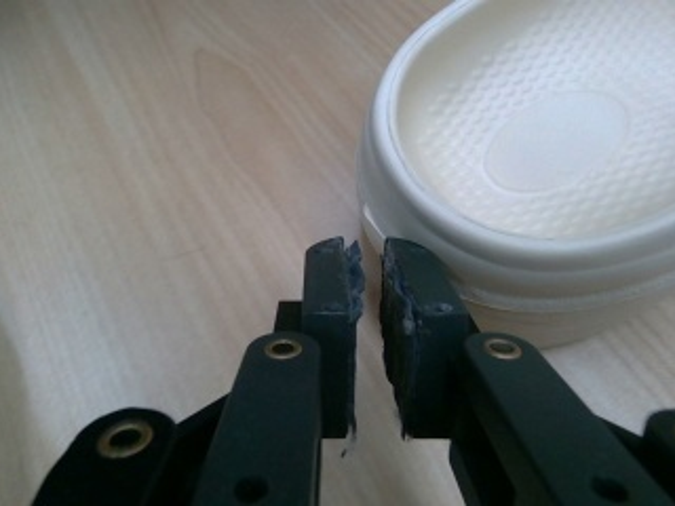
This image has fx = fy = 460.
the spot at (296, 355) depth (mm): 69
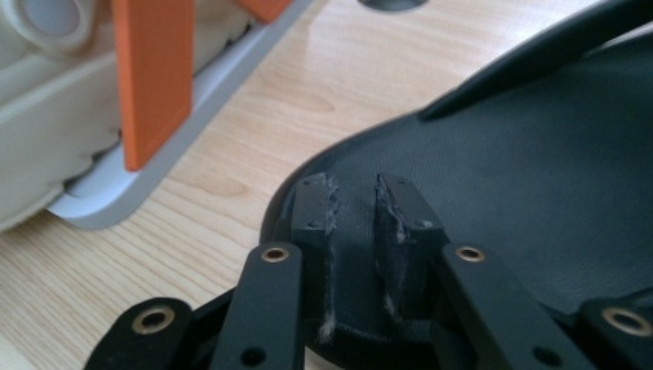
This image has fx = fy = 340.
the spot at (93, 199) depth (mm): 139
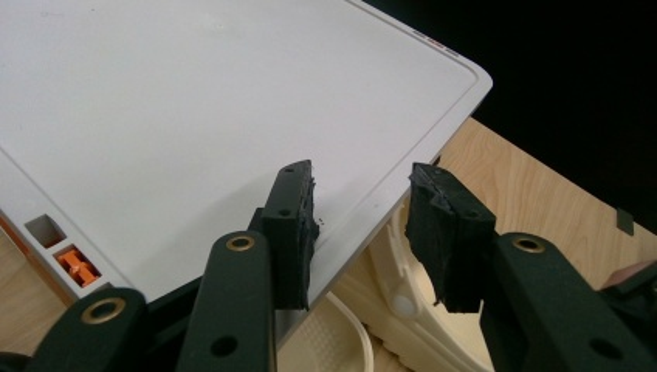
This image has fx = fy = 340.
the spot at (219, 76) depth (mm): 146
